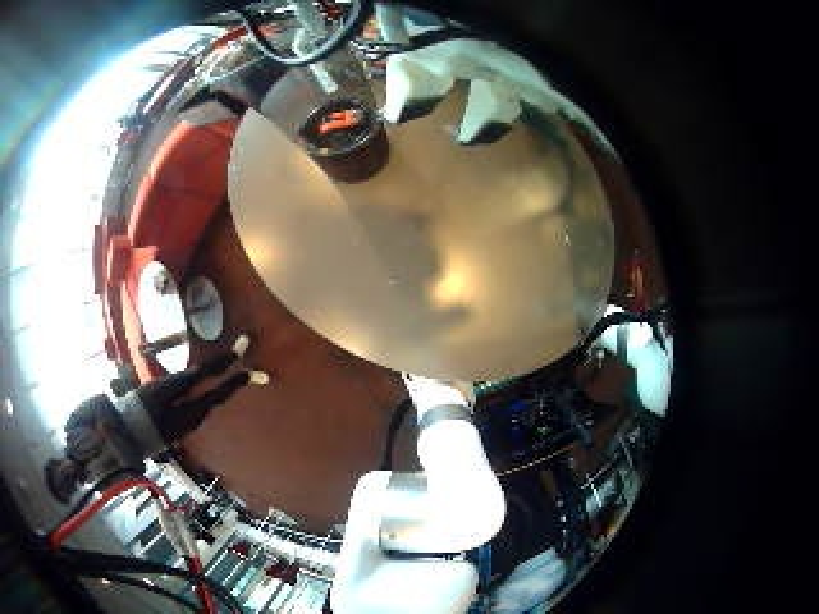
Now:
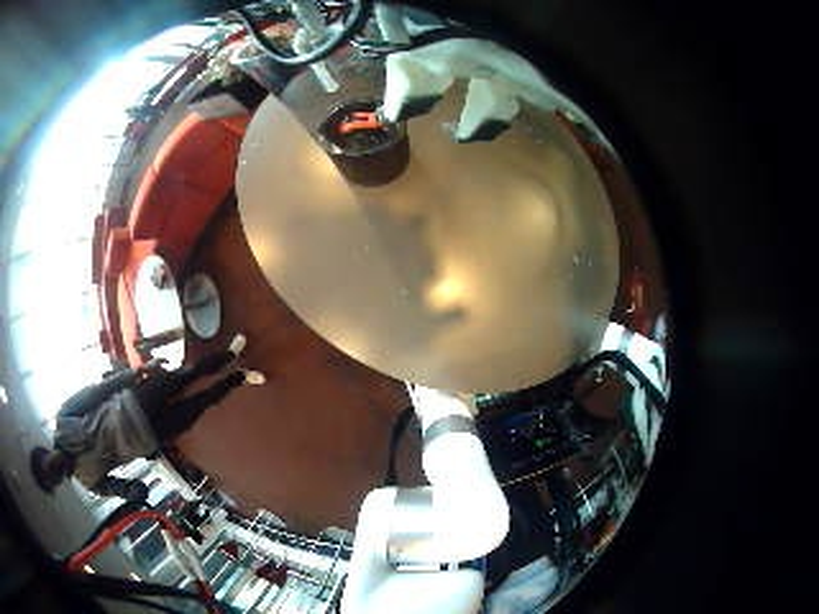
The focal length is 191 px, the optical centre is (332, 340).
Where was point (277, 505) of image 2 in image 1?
[287, 504]
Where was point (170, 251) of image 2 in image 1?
[170, 257]
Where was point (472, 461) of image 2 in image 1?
[467, 448]
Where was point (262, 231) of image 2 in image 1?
[254, 232]
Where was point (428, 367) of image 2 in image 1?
[428, 359]
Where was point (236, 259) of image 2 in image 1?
[237, 262]
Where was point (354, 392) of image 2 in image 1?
[358, 389]
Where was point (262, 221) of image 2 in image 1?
[255, 222]
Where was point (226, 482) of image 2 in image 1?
[235, 482]
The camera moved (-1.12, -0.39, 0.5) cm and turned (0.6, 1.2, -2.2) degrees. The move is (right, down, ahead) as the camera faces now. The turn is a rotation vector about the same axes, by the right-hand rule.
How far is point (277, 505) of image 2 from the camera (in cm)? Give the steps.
Same point in image 1: (287, 504)
Lens distortion: too large to triangulate
Depth by eye ≈ 210.3 cm
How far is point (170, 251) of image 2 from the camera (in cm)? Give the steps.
Same point in image 1: (170, 257)
Lens distortion: too large to triangulate
Depth by eye ≈ 114.1 cm
